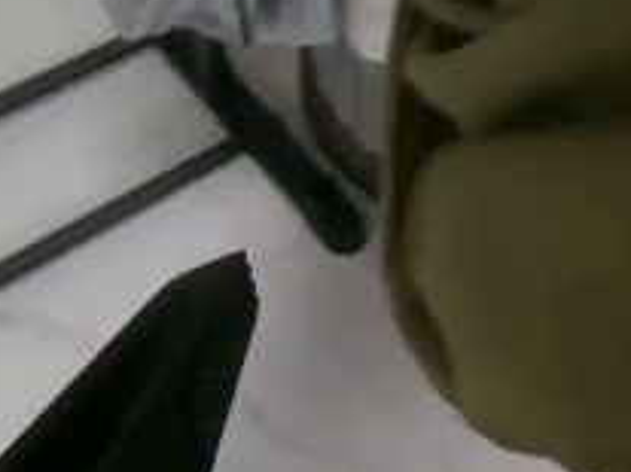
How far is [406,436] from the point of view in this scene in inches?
31.90

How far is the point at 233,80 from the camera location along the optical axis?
0.93 metres

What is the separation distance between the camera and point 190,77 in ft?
3.11

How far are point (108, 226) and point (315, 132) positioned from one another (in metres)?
0.19

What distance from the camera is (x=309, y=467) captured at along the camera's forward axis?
2.618 ft

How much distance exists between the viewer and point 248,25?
23.06 inches

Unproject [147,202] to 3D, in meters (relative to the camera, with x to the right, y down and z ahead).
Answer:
(-0.135, -0.027, 0.900)

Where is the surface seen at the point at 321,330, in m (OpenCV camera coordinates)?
(0.009, 0.081, 0.855)

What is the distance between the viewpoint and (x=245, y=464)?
0.80 meters

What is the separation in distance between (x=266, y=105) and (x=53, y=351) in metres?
0.28

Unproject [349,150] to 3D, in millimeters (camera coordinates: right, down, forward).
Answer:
(32, -70, 835)

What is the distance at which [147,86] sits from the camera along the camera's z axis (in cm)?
95.6

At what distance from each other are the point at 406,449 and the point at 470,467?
0.180 ft

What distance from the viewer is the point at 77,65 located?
0.96 meters

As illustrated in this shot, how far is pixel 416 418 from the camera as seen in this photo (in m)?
0.82
